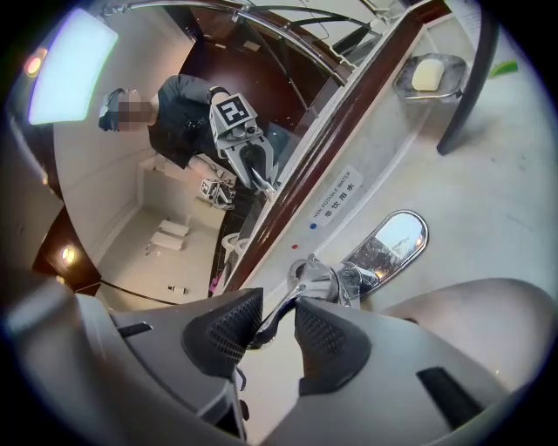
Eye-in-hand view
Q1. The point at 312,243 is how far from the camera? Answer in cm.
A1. Around 23.9 centimeters.

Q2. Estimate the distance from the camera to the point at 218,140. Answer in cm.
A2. Around 22.5 centimeters.

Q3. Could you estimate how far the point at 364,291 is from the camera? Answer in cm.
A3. Around 15.3 centimeters.

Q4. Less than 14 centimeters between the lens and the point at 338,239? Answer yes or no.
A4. No.

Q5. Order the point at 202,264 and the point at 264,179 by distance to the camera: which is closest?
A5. The point at 264,179.

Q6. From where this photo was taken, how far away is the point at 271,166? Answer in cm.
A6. Around 28.2 centimeters.

